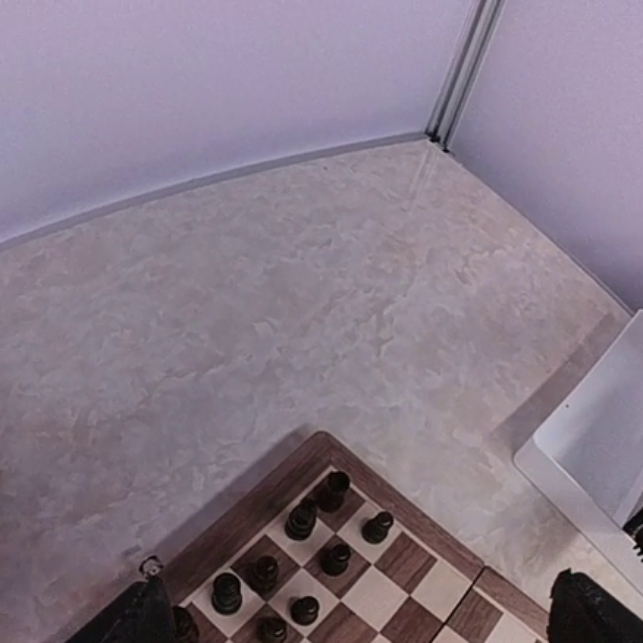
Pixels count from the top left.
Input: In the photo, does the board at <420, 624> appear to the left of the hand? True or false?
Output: False.
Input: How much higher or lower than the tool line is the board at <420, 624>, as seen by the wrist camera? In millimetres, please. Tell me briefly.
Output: Should be 180 mm down.
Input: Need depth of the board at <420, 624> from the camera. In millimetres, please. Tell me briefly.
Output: Maybe 278 mm.
